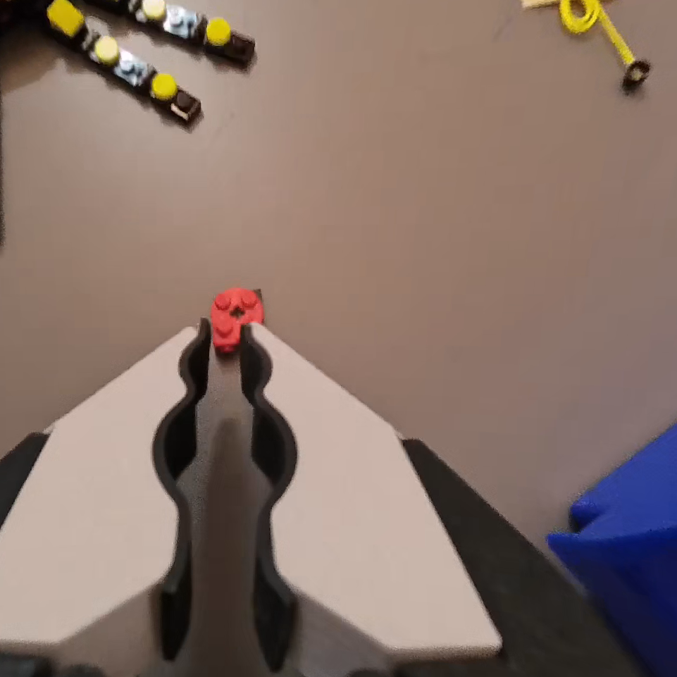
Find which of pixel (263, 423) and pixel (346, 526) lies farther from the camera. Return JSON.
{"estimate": "pixel (263, 423)"}
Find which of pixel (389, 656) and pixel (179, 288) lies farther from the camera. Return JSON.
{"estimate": "pixel (179, 288)"}
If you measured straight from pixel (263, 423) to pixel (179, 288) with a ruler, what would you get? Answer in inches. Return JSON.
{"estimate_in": 3.4}
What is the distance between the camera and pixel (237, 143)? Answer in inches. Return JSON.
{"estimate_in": 7.5}
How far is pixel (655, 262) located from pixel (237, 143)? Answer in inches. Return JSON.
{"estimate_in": 5.3}
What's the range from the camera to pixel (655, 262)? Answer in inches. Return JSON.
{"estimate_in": 7.8}
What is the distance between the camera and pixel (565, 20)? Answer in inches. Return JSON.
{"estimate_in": 8.4}
